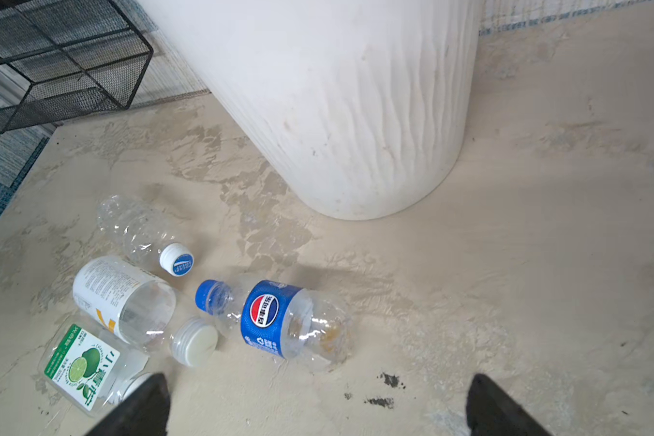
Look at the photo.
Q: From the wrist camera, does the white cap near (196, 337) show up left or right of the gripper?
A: Left.
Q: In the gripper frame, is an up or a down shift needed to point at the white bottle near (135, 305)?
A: Down.
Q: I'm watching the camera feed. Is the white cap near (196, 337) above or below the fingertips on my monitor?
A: Above.
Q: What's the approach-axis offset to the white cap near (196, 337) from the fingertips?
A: 15.7 cm.
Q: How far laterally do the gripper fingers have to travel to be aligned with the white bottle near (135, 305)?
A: 18.8 cm left.
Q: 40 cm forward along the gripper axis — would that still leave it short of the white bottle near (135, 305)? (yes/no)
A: No.
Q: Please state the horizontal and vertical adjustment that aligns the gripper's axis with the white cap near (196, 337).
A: 11.4 cm left, 14.0 cm down.
